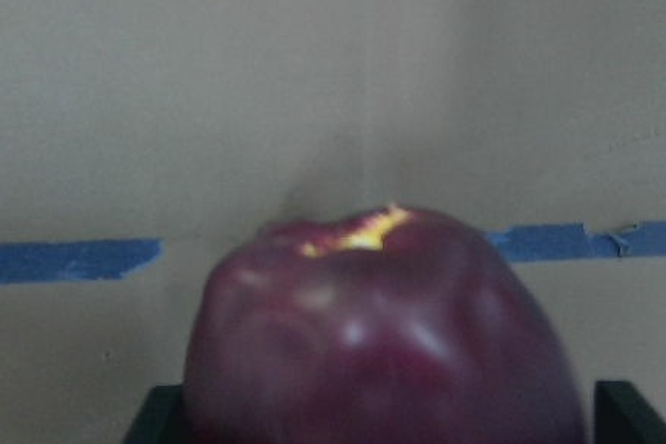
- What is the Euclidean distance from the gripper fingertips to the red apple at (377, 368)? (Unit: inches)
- roughly 0.9in
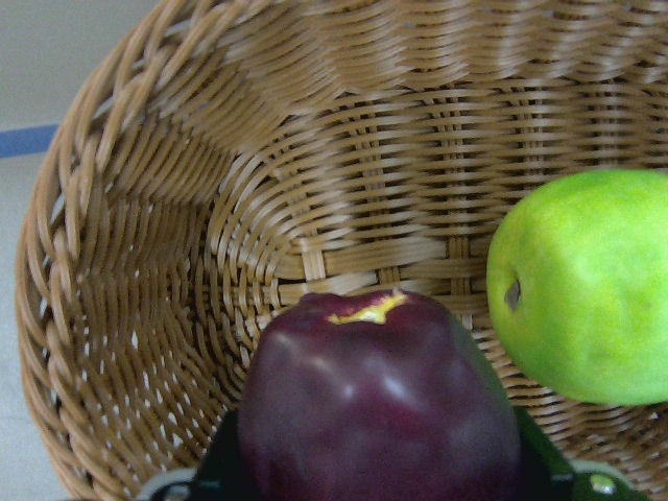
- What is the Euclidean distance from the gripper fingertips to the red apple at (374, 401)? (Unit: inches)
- roughly 1.8in
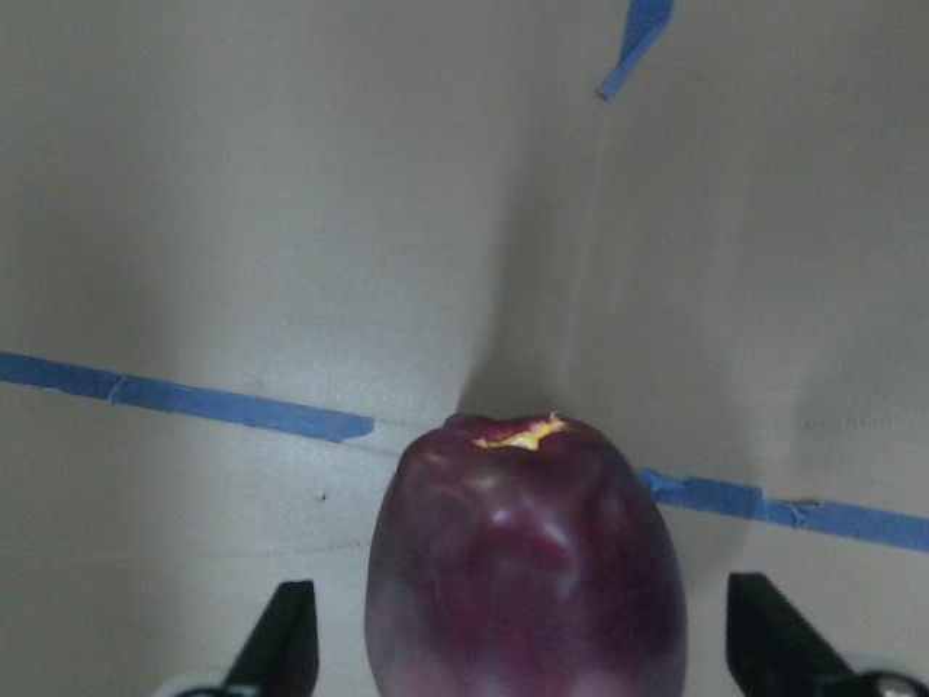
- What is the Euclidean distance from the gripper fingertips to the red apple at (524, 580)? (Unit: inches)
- roughly 1.0in
